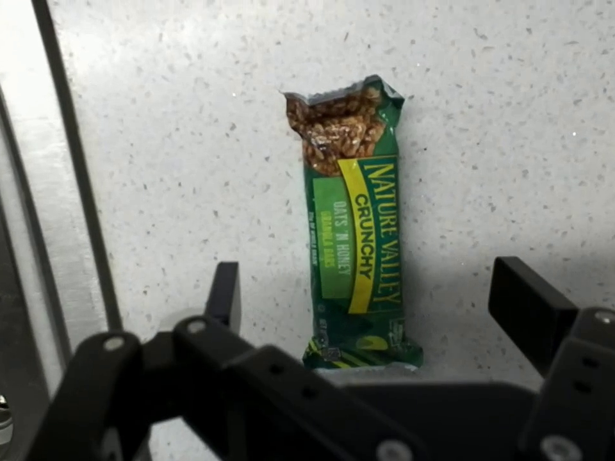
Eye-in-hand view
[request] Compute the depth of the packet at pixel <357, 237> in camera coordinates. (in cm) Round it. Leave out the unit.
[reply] 20
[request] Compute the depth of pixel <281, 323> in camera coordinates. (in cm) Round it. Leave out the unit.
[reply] 23
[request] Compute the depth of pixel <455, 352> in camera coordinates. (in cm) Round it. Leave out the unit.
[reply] 23
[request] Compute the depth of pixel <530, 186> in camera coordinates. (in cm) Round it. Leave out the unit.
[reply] 22
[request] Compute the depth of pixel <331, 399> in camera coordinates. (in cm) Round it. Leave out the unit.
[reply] 8
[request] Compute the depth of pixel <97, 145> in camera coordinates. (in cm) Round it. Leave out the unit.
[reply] 22
